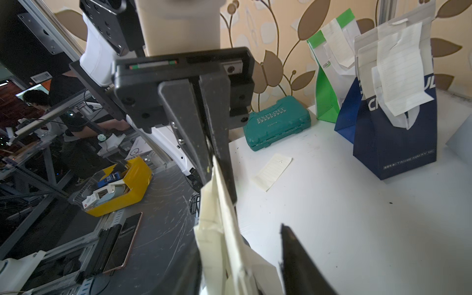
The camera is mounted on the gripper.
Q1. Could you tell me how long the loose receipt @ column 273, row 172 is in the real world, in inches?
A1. Approx. 5.2 in.

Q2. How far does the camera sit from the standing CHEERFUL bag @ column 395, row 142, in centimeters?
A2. Approx. 35.0 cm.

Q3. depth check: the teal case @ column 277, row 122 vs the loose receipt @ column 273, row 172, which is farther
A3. The teal case.

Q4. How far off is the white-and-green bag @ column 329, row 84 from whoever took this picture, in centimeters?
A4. Approx. 51.5 cm.

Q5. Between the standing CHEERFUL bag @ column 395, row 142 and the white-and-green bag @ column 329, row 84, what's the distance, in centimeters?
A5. Approx. 24.4 cm.

